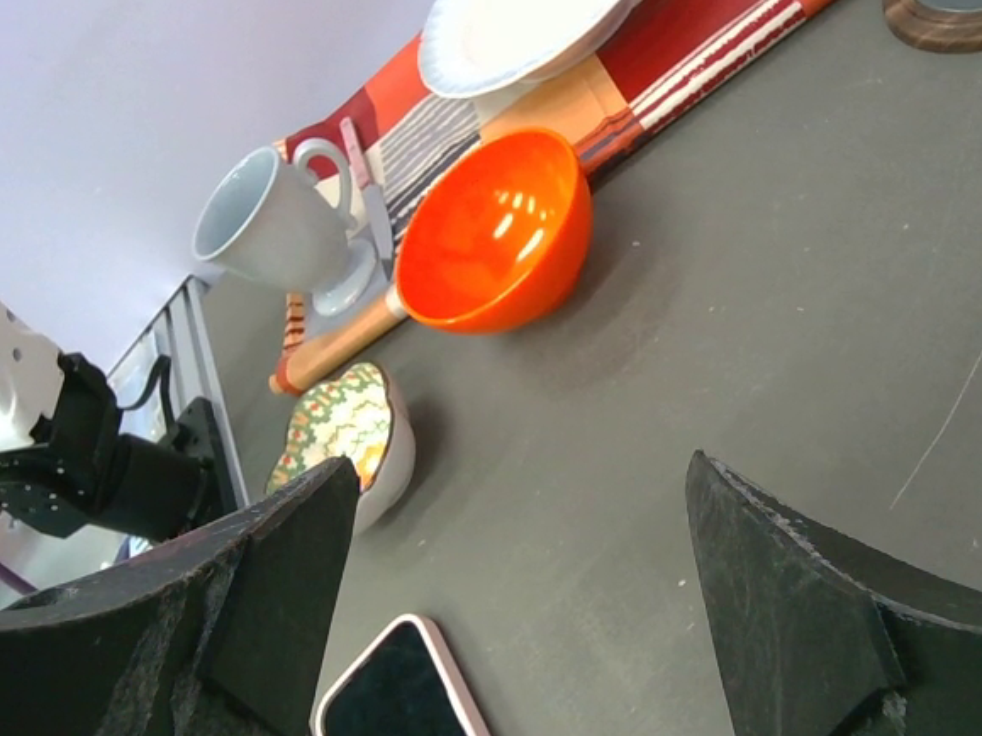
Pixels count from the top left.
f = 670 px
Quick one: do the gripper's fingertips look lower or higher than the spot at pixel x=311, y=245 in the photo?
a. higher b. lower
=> b. lower
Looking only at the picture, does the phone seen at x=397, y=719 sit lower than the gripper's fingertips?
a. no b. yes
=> b. yes
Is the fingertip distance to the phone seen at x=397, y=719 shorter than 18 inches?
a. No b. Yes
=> b. Yes
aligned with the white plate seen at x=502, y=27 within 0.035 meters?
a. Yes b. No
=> b. No
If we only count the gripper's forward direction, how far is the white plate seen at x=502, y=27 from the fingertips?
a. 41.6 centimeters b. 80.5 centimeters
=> a. 41.6 centimeters
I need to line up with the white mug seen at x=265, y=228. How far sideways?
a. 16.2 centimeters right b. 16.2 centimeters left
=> b. 16.2 centimeters left
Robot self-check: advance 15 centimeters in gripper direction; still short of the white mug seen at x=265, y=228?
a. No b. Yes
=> b. Yes
